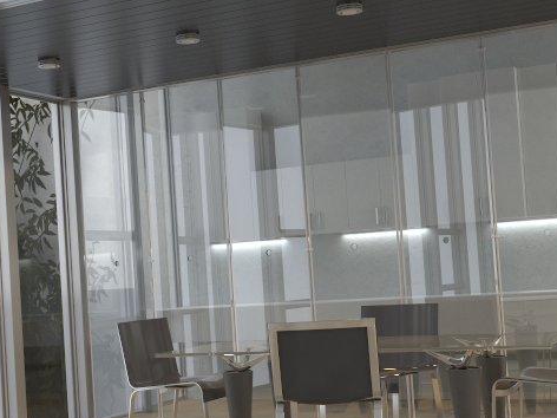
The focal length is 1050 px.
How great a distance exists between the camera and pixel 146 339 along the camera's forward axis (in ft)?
22.0

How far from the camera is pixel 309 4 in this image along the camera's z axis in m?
6.05

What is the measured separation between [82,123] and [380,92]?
2.54 m

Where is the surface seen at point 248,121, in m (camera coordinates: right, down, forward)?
(-0.23, -0.66, 7.90)

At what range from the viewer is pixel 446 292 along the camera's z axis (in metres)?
7.26

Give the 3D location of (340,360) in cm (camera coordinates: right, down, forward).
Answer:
(31, 76, 526)

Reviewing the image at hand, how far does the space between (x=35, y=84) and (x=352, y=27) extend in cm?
252

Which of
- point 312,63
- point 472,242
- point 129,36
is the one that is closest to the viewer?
point 129,36

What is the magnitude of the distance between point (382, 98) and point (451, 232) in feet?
3.50

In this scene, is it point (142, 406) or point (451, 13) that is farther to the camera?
point (142, 406)

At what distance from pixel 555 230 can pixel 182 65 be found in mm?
2798

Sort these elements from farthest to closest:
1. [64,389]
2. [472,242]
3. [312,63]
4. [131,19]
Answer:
[64,389] → [312,63] → [472,242] → [131,19]

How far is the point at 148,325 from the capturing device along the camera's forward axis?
6.76 m

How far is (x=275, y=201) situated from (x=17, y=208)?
199cm

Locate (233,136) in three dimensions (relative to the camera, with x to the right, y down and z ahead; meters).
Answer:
(-0.35, -0.55, 7.97)

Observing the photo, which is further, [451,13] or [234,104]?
[234,104]

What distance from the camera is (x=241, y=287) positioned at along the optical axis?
7903 millimetres

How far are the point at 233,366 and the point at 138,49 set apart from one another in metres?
2.23

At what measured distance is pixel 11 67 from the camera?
7127 mm

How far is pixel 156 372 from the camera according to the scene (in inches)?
264

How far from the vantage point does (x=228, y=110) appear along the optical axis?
799cm

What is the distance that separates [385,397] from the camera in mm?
5789

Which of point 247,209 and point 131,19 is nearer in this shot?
point 131,19
